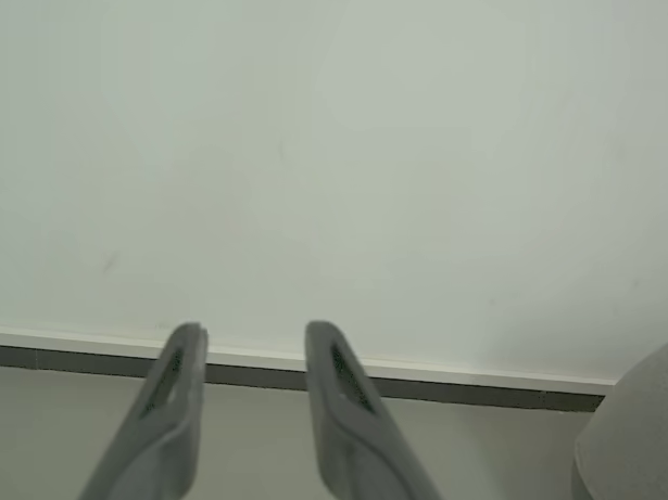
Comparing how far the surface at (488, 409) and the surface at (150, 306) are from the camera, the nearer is the surface at (150, 306).
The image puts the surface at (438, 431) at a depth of 0.844 m.
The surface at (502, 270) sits 0.803 m from the camera.
